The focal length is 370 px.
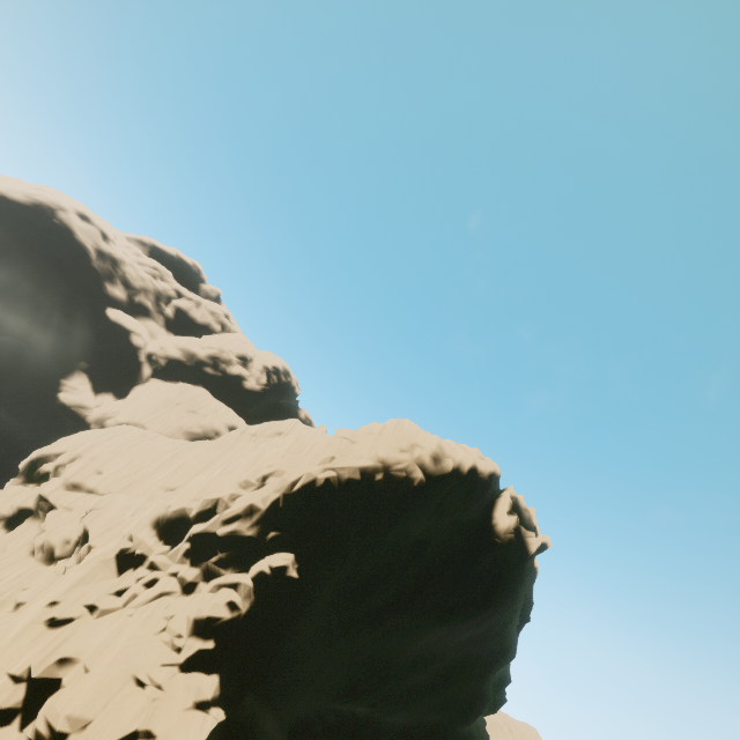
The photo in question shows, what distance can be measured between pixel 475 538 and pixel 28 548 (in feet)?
95.7

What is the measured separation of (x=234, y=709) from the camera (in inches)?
596

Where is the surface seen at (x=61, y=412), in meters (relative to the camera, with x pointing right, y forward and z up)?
(-60.48, 72.62, -8.28)

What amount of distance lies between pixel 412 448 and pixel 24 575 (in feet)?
76.4

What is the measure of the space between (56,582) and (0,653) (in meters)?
5.37

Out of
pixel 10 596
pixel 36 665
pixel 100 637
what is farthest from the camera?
pixel 10 596

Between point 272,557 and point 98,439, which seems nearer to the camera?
point 272,557

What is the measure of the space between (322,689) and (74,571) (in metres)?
14.1

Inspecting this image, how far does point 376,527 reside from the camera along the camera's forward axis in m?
19.7

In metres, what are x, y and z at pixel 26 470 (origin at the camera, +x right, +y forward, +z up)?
(-31.58, 33.97, -9.18)

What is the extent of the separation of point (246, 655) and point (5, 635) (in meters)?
9.95

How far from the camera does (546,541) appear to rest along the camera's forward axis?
101 feet

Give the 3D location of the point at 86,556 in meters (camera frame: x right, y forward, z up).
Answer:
(-14.91, 19.44, -9.81)

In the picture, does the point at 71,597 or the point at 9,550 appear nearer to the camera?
the point at 71,597

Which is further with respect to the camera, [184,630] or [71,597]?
[71,597]

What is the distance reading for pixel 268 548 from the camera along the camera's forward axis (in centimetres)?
1803

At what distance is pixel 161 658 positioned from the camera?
1512 centimetres

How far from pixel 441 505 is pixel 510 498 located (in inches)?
184

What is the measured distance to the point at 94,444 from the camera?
32250 millimetres

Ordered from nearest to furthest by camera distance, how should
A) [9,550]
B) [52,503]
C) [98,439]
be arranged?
[9,550] → [52,503] → [98,439]

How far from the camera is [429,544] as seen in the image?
22047 millimetres

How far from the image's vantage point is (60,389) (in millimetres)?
73875

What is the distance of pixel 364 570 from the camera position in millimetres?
19734
